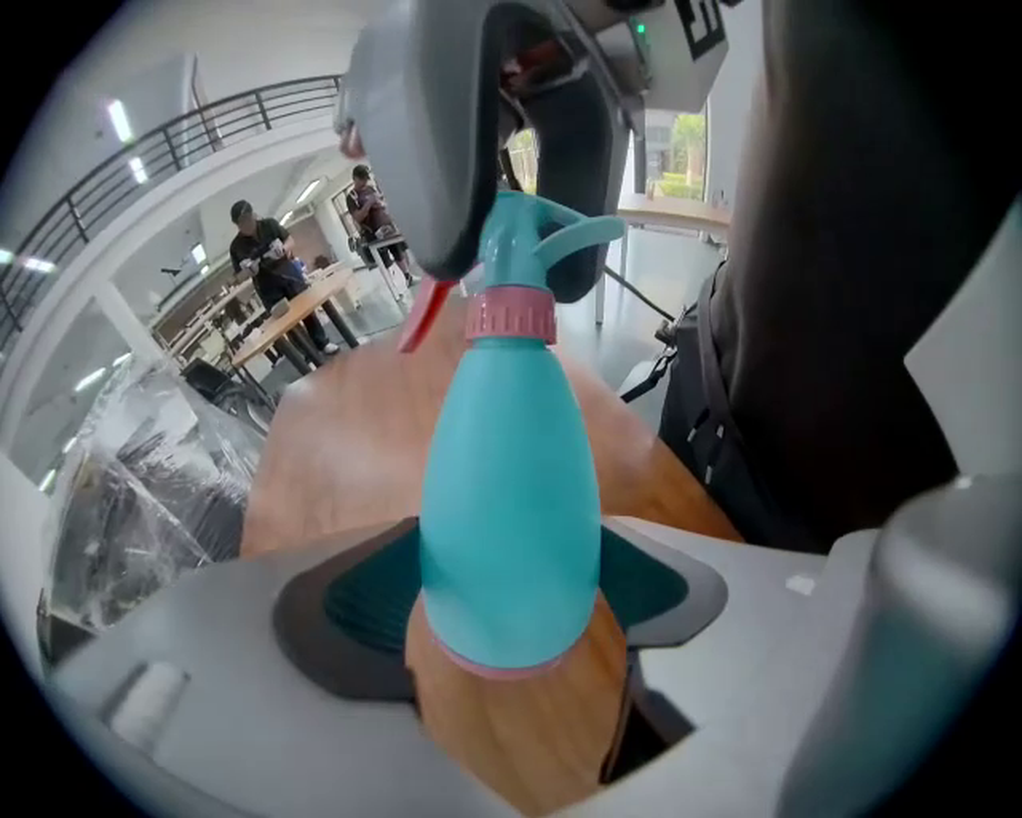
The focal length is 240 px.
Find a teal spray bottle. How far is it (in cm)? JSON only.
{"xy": [511, 481], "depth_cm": 8.0}
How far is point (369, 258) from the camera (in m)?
2.350
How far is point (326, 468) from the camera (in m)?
0.285
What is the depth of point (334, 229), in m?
3.363
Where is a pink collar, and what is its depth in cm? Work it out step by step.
Location: (511, 315)
Edge pixels: (467, 314), (555, 316)
Apparent size = sqrt((555 - 467)^2 + (316 - 314)^2) = 88 px
Actual size ≈ 3.4 cm
Depth = focal length * actual size / apparent size = 240 * 3.4 / 88 = 9.3 cm
